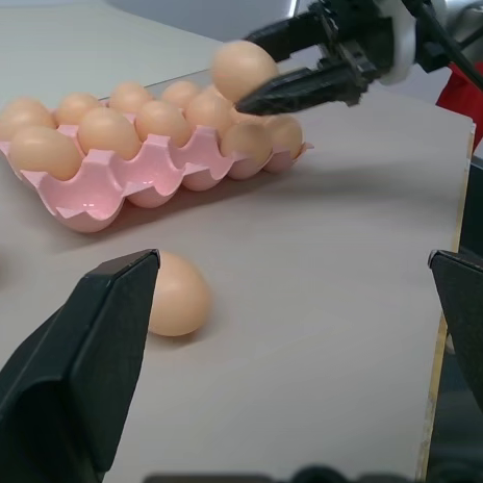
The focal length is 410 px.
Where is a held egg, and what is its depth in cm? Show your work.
Position in the image: (244, 70)
Edge pixels: (214, 85), (264, 50)
Size in the image = √((264 - 214)² + (85 - 50)²) = 61 px
Real size ≈ 4.1 cm
Distance = focal length · real size / size in the image = 410 · 4.1 / 61 = 27.6 cm
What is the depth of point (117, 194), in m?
0.268
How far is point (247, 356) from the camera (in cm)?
20.6
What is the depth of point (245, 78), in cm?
27.2
